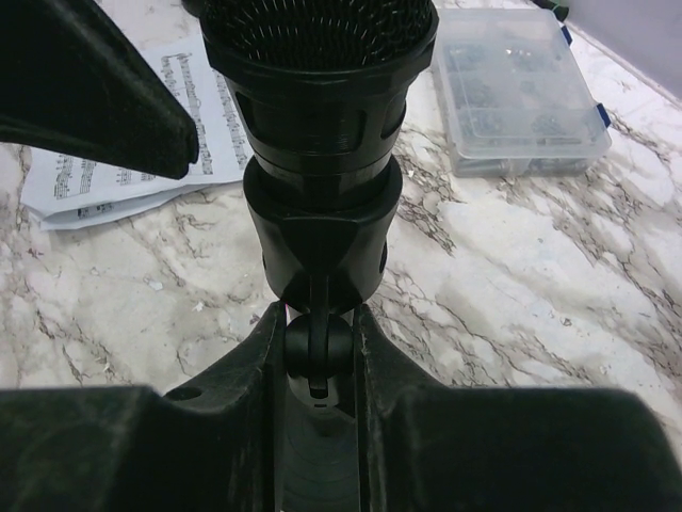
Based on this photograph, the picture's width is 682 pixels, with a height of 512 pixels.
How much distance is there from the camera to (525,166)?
0.379m

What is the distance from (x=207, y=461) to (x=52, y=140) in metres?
0.059

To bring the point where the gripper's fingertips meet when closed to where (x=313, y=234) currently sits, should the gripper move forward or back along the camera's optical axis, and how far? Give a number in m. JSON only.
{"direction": "back", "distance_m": 0.034}

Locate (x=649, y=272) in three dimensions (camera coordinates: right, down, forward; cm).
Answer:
(25.8, 1.1, 34.9)

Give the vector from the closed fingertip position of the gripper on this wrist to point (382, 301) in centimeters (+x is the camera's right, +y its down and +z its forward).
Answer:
(3.6, 1.4, 18.3)

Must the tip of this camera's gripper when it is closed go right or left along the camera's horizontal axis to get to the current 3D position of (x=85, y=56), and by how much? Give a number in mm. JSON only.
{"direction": "left", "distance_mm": 32}

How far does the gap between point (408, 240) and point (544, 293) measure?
4.63 inches

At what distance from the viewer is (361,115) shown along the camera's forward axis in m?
0.088

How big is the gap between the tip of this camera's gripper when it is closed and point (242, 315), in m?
0.191

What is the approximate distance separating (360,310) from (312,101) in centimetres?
7.3

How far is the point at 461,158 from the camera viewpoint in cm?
36.9

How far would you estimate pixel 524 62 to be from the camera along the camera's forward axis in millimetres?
415

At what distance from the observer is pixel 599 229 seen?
36.8 cm

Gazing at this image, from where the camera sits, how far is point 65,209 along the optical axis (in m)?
0.343

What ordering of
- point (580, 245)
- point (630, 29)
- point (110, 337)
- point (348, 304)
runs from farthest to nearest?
point (630, 29) > point (580, 245) > point (110, 337) > point (348, 304)

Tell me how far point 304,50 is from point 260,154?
0.084 feet

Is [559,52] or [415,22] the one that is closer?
[415,22]

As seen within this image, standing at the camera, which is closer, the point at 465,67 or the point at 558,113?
the point at 558,113

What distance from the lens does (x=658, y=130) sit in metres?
0.428

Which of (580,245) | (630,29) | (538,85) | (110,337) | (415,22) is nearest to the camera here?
(415,22)

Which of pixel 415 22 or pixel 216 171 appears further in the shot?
pixel 216 171

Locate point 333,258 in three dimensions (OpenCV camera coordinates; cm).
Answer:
(-0.3, 0.0, 12.2)

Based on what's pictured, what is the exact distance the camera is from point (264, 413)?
8.7 cm

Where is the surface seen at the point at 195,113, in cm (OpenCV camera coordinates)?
(-15.1, -14.8, 42.2)

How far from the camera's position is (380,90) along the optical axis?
0.272 feet

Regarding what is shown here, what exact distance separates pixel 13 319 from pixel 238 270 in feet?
0.572

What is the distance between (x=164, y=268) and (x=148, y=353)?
2.80 inches
